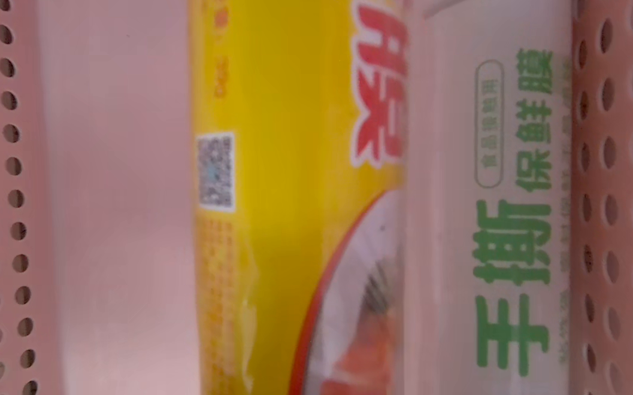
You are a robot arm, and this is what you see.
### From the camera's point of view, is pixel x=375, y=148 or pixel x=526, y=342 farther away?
Pixel x=526, y=342 is further.

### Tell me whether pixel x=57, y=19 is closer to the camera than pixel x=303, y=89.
nope

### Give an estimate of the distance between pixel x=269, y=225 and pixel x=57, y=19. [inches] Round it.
Just about 8 inches.

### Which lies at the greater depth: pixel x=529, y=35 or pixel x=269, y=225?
Farther: pixel x=529, y=35

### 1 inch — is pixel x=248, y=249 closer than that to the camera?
nope

